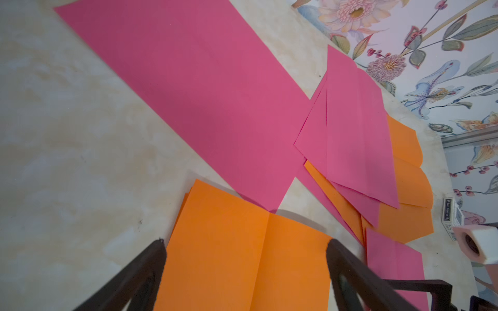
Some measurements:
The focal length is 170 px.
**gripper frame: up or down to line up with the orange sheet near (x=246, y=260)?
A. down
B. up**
A

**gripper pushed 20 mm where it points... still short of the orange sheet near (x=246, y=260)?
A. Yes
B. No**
A

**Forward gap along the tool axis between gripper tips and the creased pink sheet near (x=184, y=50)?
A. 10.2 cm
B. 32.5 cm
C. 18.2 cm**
C

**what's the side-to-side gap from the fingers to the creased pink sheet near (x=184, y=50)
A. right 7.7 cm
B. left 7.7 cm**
B

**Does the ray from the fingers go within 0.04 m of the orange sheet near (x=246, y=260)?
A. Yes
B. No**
B

